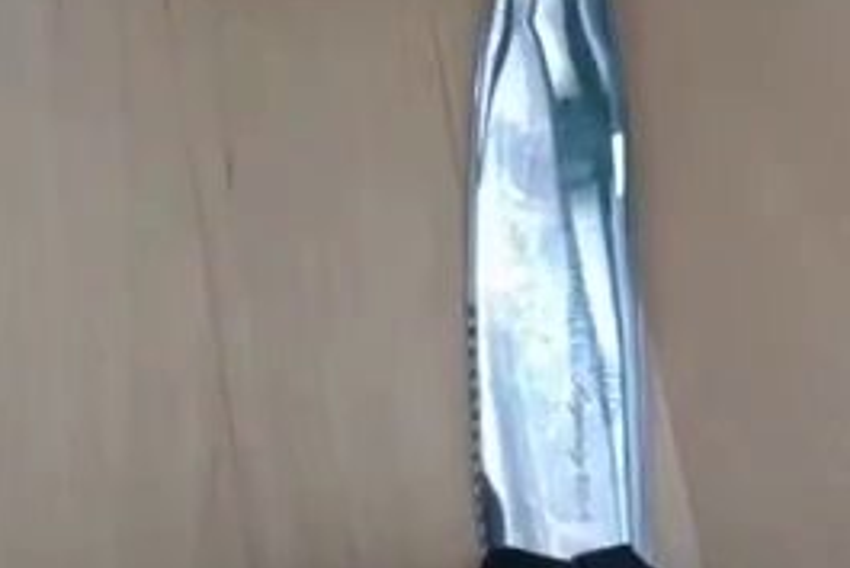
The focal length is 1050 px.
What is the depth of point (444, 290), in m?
0.10
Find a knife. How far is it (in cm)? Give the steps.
Pixel: (553, 325)
Edge pixels: (470, 210), (624, 202)
Size in the image = √((624 - 470)² + (210 - 202)²) = 154 px
Physical size ≈ 1.5 cm
Depth = focal length × physical size / size in the image = 1050 × 1.5 / 154 = 10.2 cm
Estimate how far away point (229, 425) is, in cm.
9.6
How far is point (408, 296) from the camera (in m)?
0.10
